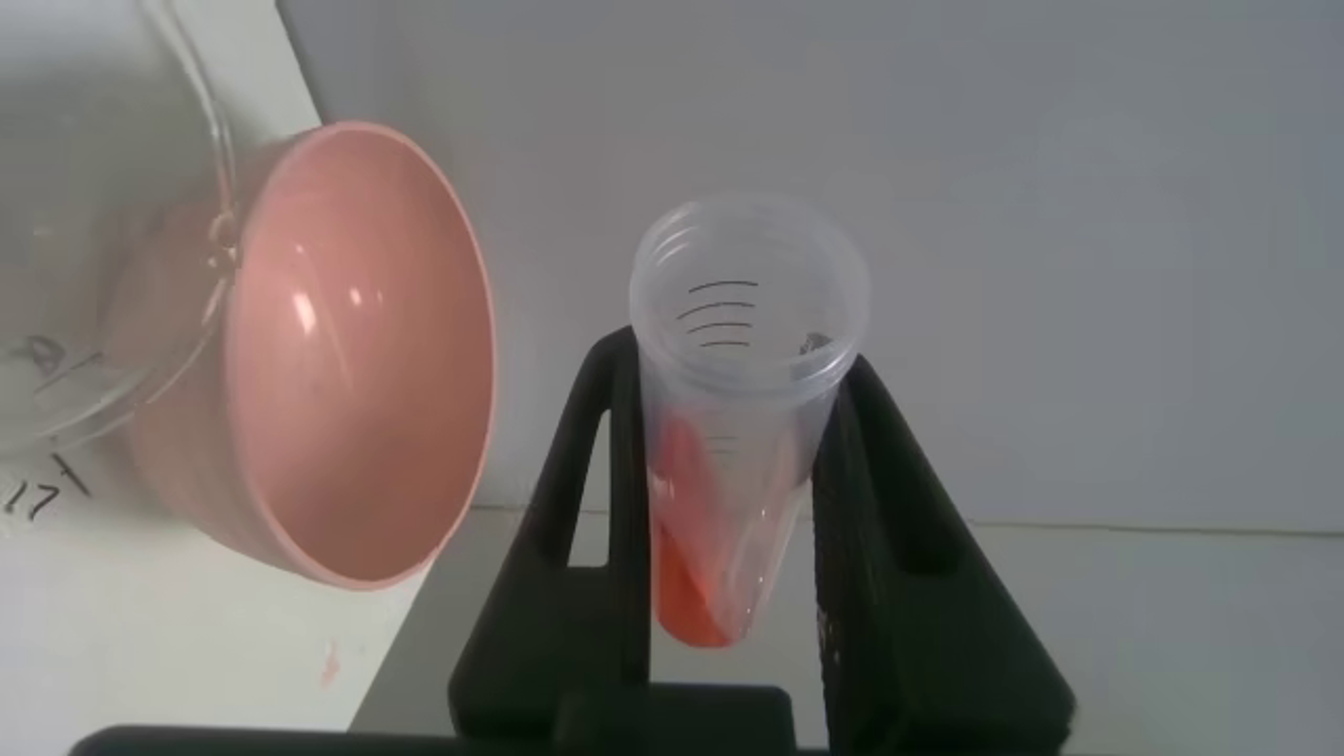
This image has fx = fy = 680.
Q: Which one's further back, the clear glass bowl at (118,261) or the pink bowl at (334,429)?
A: the pink bowl
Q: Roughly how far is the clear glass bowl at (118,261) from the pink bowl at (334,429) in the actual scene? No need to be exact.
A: about 0.09m
